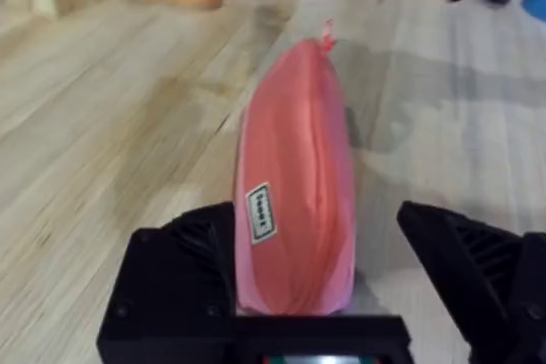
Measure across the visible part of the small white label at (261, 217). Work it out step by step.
Real span ≈ 3.3 cm
Endpoints: (257, 187), (264, 238)
Span in pixels = √((264 - 257)² + (238 - 187)²) = 51 px
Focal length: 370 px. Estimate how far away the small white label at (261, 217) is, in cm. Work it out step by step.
Distance = focal length × real span / span in pixels = 370 × 3.3 / 51 = 23.9 cm
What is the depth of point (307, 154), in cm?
22.1
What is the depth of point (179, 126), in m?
0.324
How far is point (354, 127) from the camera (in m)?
0.371
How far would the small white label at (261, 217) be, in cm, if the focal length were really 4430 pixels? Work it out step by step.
Distance = focal length × real span / span in pixels = 4430 × 3.3 / 51 = 286.6 cm
